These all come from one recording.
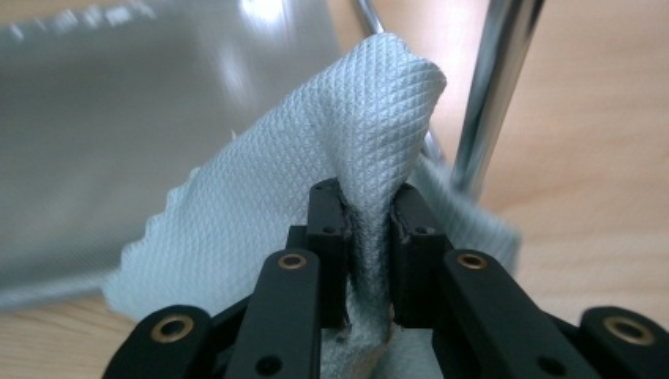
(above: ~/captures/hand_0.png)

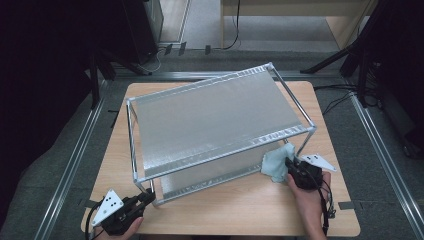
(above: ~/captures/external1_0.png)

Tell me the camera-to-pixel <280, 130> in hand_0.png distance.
100 millimetres.
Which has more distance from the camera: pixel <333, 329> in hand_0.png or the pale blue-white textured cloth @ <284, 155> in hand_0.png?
The pale blue-white textured cloth @ <284, 155> in hand_0.png.
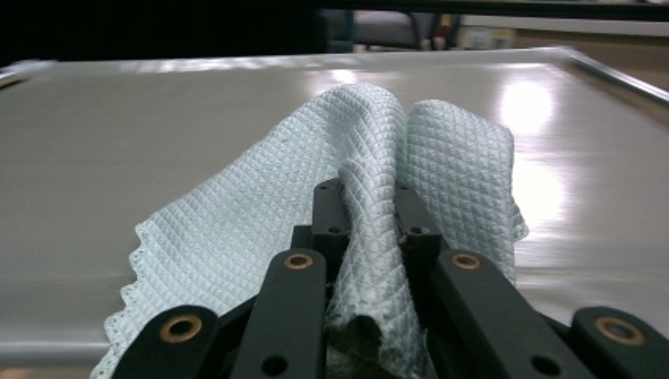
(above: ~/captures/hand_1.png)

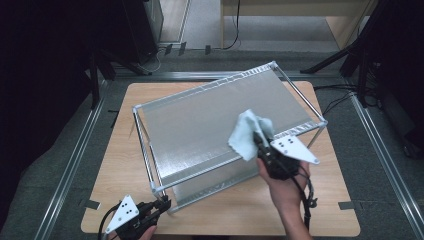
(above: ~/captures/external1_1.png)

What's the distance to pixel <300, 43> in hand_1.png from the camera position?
1454 millimetres.
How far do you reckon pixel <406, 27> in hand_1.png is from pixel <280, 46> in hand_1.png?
2041 millimetres.
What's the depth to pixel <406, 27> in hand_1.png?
3061 millimetres.
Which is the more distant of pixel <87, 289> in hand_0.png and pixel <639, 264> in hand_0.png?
Pixel <87, 289> in hand_0.png.
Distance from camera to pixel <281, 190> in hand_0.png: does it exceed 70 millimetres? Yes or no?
Yes.
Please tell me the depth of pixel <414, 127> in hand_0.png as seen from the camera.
84 millimetres.
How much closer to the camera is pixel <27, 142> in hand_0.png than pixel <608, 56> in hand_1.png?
1011 millimetres.
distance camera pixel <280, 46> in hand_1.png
1433 millimetres.
